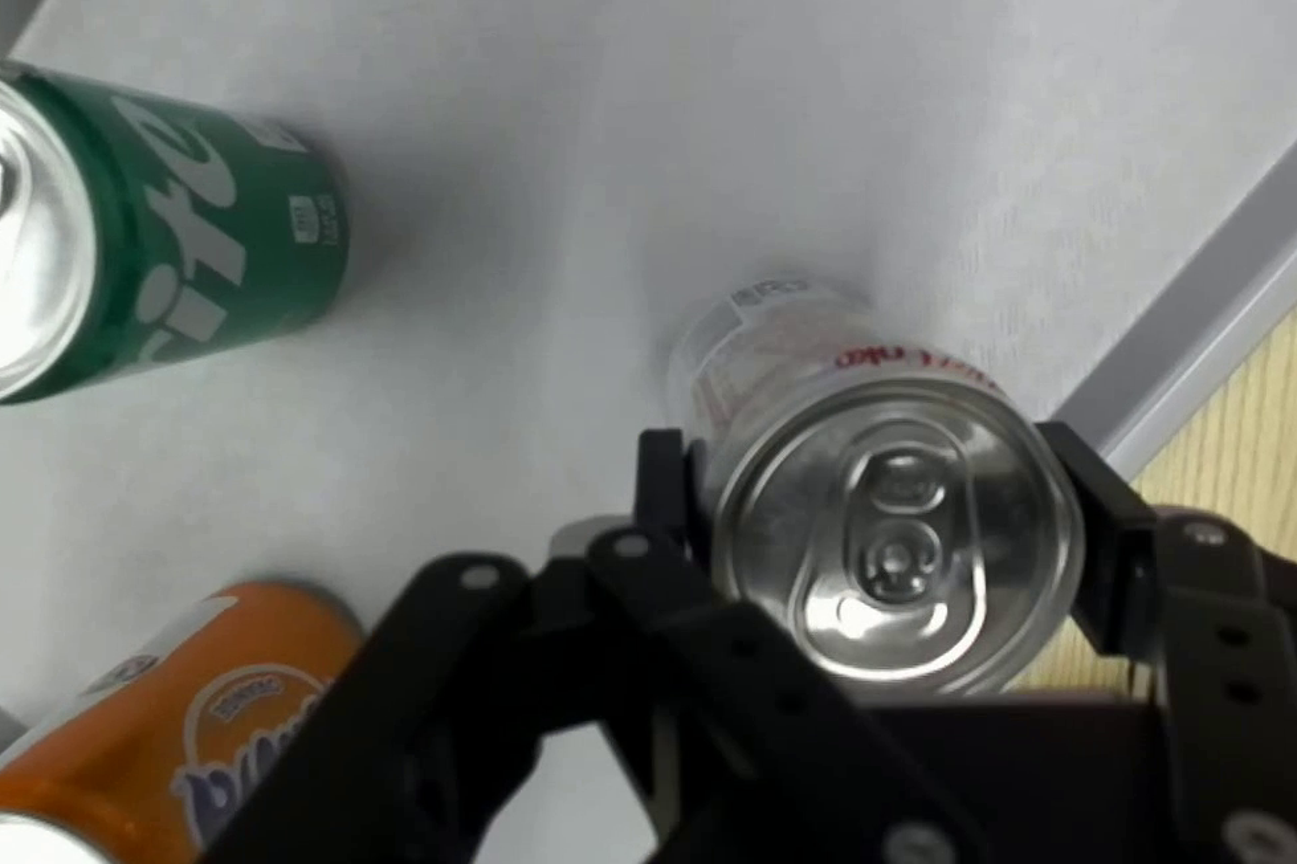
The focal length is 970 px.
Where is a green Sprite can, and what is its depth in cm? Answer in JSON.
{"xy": [82, 229], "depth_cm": 14.6}
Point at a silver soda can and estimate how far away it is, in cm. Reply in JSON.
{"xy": [884, 488], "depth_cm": 14.4}
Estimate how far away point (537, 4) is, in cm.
23.8
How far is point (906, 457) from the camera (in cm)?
14.3
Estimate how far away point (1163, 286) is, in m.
0.241
